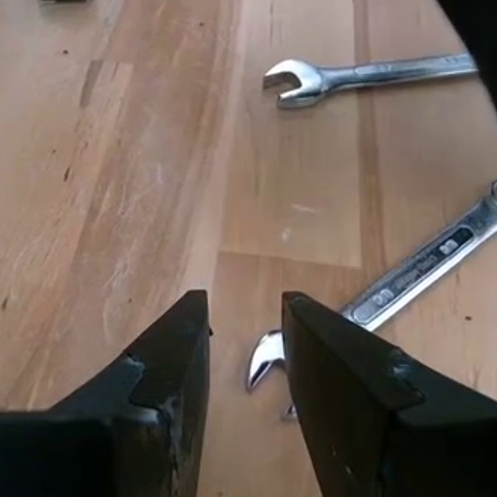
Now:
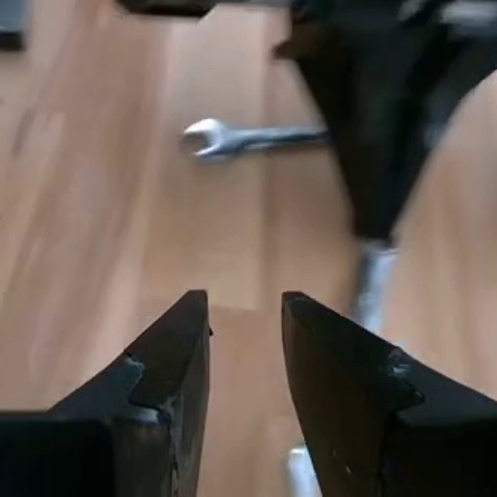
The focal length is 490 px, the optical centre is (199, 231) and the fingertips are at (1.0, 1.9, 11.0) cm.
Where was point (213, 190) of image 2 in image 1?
[300, 136]
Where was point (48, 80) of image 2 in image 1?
[116, 27]
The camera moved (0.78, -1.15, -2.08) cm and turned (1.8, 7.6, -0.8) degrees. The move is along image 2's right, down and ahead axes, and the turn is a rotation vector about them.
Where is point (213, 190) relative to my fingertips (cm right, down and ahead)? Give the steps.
Same point in image 1: (300, 136)
Lens distortion: small
Without the rotation = (300, 136) rotated by (-1.8, -7.6, 0.8) degrees = (234, 154)
Disparity in y = 154 - 190 = -36 px
Pixels from centre = 154 - 231 = -77 px
Depth = (focal length * move down - pixels from centre * move ahead) / disparity = (490 * (-1.15) - (-77) * (-2.08)) / (-36) = (-563.5 - 160.16) / (-36) = -723.66 / (-36) = 20.1 cm
Right of the camera = (x - centre x) * depth / focal length = (213 - 199) * 20.1 / 490 = 0.6 cm
Down from the camera = (y - centre y) * depth / focal length = (190 - 231) * 20.1 / 490 = -1.7 cm
From the fingertips = (right, down, depth) - fingertips = (0.6, -1.7, 20.1) - (1.0, 1.9, 11.0) = (-0.4, -3.6, 9.1) cm
Between the fingers? no
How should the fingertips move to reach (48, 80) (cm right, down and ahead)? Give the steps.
Same point in image 1: (116, 27)
Lens distortion: small
Without the rotation = (116, 27) rotated by (-1.8, -7.6, 0.8) degrees = (52, 37)
Disparity in y = 37 - 80 = -43 px
Pixels from centre = 37 - 231 = -194 px
Depth = (focal length * move down - pixels from centre * move ahead) / disparity = (490 * (-1.15) - (-194) * (-2.08)) / (-43) = (-563.5 - 403.52) / (-43) = -967.02 / (-43) = 22.5 cm
Right of the camera = (x - centre x) * depth / focal length = (48 - 199) * 22.5 / 490 = -6.9 cm
Down from the camera = (y - centre y) * depth / focal length = (80 - 231) * 22.5 / 490 = -6.9 cm
From the fingertips = (right, down, depth) - fingertips = (-6.9, -6.9, 22.5) - (1.0, 1.9, 11.0) = (-7.9, -8.8, 11.5) cm
Between the fingers? no
